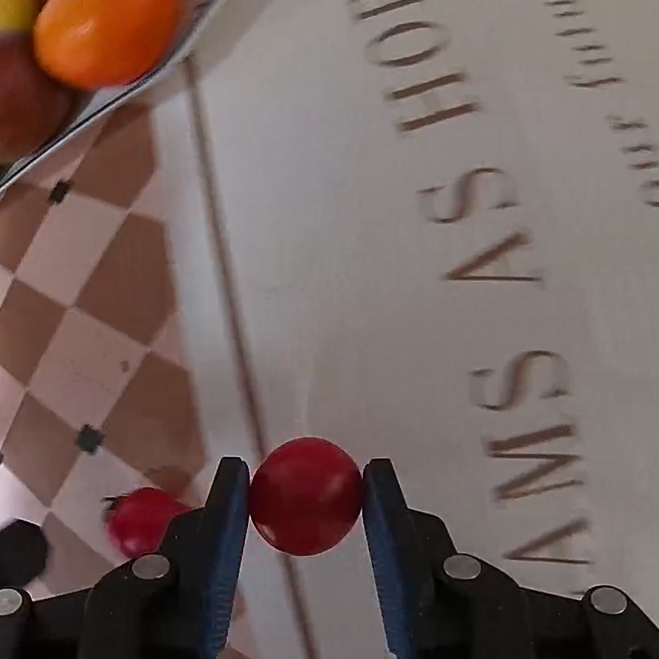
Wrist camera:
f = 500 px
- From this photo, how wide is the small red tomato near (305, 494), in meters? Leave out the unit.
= 0.027
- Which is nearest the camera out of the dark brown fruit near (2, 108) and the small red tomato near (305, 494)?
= small red tomato
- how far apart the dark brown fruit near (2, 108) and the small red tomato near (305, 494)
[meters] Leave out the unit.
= 0.197
